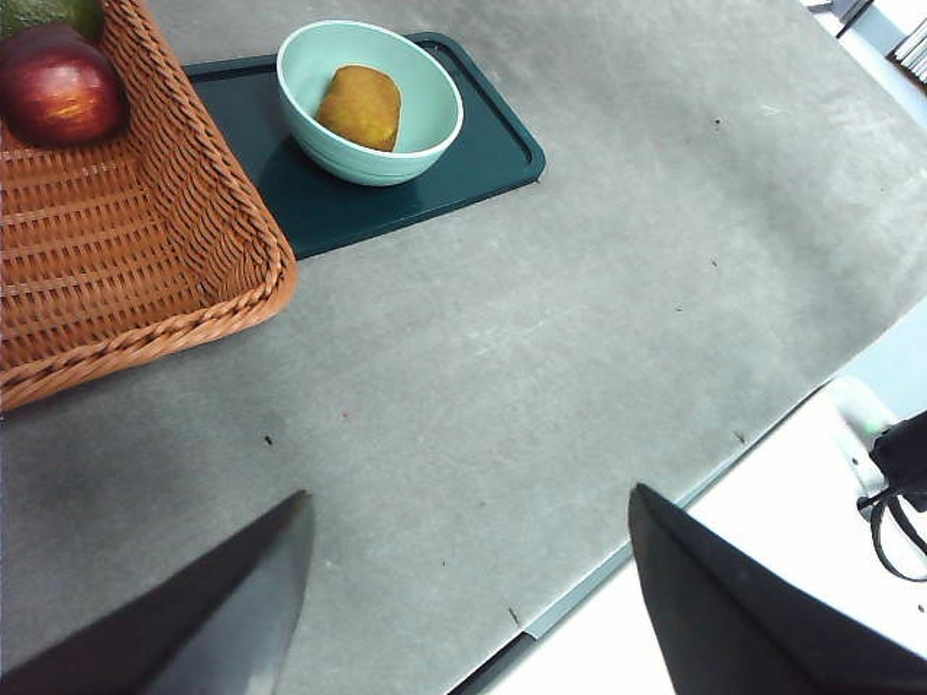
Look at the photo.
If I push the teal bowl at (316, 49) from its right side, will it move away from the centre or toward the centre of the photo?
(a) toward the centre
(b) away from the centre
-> (b)
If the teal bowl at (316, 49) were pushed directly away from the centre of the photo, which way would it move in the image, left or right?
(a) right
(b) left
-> (b)
